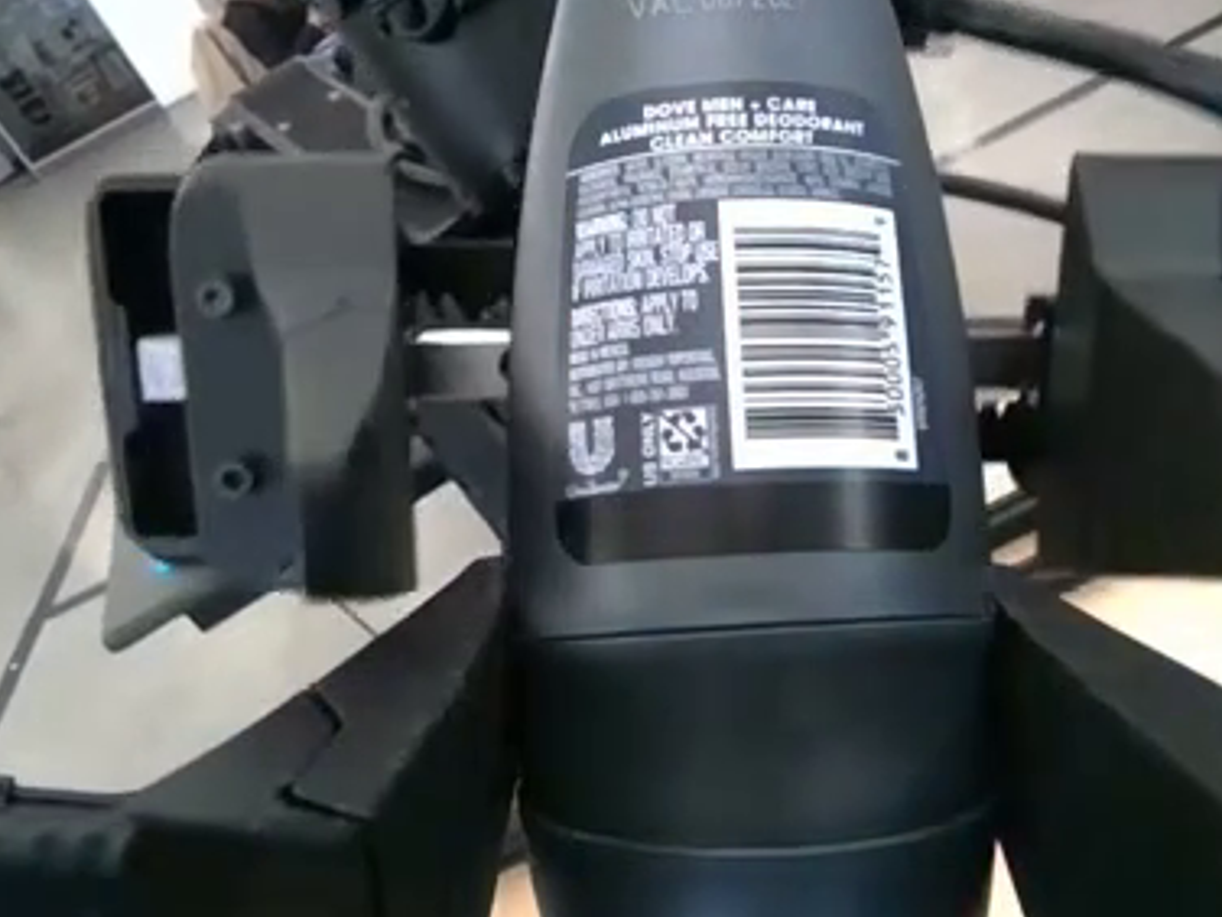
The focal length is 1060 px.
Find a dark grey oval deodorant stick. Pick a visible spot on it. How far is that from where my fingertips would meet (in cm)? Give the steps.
Where the fingertips would meet: at (745, 604), depth ≈ 10.9 cm
Dark grey oval deodorant stick: at (736, 326), depth ≈ 8.5 cm
Ahead = object depth - fingertip depth = 8.5 - 10.9 = -2.4 cm
Right of the fingertips ≈ -0.3 cm
Down from the fingertips ≈ -2.6 cm
Total distance = √(ahead² + right² + down²) = √((-2.4)² + (-0.3)² + (-2.6)²) = 3.6 cm
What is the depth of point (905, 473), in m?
0.084
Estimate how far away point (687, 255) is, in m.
0.088
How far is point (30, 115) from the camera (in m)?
5.280
